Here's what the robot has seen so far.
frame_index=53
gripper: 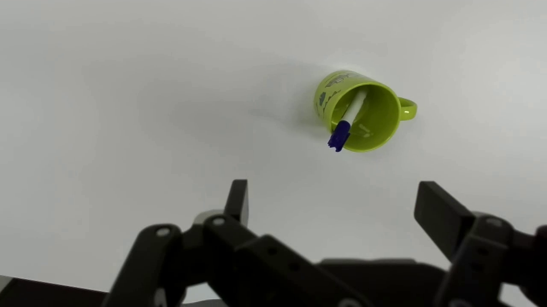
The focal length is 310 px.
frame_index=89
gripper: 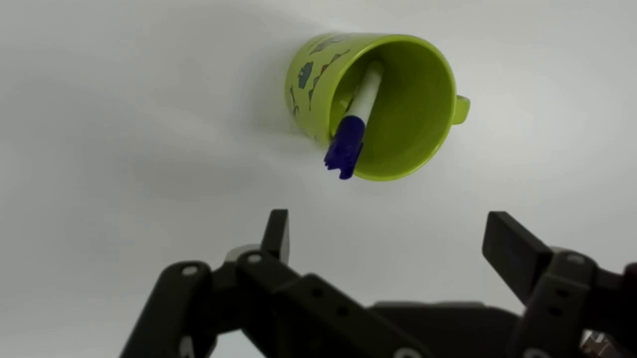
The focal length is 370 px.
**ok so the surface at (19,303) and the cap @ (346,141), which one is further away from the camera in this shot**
the surface at (19,303)

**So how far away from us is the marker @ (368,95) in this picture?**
23.0 cm

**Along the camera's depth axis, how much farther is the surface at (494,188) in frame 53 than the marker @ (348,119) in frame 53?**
15.0 cm

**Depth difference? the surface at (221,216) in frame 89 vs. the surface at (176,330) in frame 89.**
20.9 cm

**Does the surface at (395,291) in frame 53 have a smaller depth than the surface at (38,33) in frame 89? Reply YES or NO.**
YES

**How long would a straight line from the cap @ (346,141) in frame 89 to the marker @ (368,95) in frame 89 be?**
5.4 cm

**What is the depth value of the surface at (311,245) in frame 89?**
33.2 cm

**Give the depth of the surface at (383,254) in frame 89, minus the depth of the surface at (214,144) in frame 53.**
-8.8 cm

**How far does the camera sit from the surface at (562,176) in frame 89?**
40.2 cm

